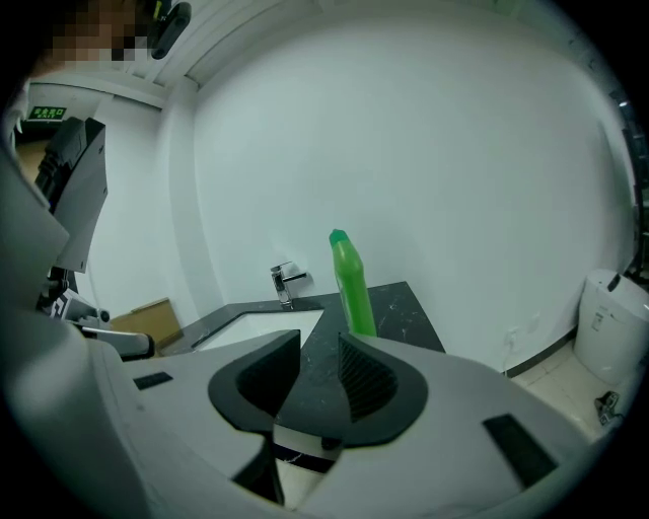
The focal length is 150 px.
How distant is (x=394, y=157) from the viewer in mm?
475

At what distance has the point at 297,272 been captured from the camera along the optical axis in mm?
679

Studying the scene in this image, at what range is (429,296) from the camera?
0.520 m

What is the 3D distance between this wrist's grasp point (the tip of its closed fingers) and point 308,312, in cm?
47.1

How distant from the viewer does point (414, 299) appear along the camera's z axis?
0.386m

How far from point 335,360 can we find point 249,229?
68.5 cm

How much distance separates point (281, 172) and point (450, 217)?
710mm

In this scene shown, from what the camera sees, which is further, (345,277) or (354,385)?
(345,277)

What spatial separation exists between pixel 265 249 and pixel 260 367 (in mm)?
695

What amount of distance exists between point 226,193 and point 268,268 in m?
0.485

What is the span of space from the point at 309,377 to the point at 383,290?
385 mm

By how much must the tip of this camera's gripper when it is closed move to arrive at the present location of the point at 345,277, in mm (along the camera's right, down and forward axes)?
(39, -26, 101)

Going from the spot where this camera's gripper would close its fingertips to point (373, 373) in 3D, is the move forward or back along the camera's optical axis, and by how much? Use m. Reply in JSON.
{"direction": "back", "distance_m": 0.038}

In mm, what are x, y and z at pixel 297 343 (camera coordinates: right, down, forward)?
(-17, 60, 98)

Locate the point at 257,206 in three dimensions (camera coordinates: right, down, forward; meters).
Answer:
(-0.310, -0.247, 0.682)

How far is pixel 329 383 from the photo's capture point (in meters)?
0.210

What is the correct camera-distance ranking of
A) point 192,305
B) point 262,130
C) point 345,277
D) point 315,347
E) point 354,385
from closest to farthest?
1. point 354,385
2. point 345,277
3. point 315,347
4. point 262,130
5. point 192,305

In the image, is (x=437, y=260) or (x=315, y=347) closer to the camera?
(x=315, y=347)

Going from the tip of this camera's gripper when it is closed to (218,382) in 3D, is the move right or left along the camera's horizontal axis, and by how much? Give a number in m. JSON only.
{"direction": "left", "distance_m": 0.035}

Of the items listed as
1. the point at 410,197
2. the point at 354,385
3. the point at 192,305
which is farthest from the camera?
the point at 192,305

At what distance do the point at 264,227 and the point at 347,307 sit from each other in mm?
603

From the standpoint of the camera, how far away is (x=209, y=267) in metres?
0.834

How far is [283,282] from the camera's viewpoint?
2.094ft

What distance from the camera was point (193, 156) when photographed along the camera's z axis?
76.6 cm

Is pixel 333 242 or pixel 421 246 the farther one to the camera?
pixel 421 246

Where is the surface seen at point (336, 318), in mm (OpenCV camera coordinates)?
(42, 178, 424)

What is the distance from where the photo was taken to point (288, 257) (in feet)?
2.229
